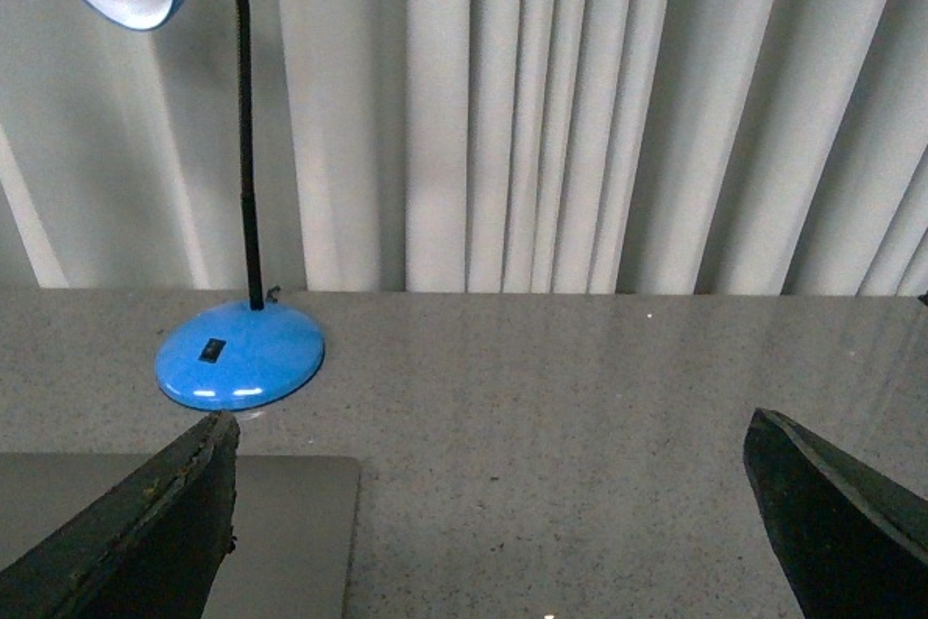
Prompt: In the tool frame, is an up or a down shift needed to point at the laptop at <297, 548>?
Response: Down.

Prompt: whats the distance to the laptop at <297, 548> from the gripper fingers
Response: 12.0 in.

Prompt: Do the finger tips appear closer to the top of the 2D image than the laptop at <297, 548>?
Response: Yes.

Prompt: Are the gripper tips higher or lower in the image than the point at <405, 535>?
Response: Higher.

